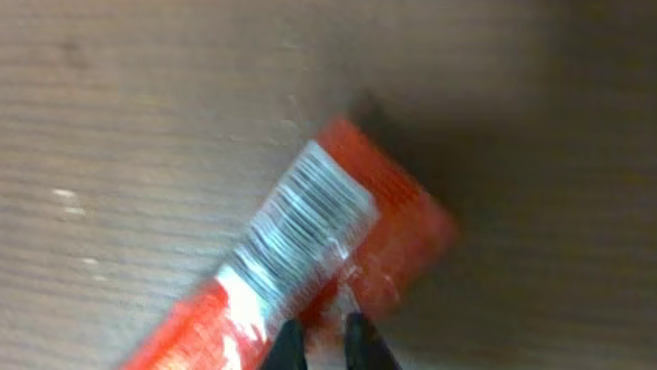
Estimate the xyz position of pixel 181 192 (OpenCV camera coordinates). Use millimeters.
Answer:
(-34, 2, 115)

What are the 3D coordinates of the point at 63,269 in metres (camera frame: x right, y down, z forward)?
(-0.064, 0.020, 0.121)

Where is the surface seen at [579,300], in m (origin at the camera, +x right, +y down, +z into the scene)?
(0.050, 0.023, 0.103)

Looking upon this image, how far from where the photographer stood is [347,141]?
0.108m

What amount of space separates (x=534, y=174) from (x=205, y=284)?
7.5 cm

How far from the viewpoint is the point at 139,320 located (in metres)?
0.118

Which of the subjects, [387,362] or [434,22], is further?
[434,22]

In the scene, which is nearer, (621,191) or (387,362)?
(387,362)

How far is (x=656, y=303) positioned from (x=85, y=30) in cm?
13.7

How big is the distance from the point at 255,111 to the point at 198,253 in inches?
1.37

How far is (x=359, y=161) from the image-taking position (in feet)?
0.335

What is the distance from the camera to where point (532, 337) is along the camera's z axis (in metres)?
0.104

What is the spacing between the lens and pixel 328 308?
0.105 m

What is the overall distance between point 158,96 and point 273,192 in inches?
1.40

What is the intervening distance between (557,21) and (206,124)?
0.077 metres

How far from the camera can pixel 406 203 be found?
0.335 ft

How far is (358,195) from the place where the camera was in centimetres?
10.2

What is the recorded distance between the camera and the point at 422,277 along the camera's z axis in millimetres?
107

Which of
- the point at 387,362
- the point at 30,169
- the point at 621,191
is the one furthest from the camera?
the point at 30,169

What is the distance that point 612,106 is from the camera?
10.1 cm

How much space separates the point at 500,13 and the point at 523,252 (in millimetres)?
49

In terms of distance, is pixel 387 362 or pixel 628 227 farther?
pixel 628 227

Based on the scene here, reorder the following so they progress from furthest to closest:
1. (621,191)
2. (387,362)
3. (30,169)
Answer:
(30,169) > (621,191) > (387,362)
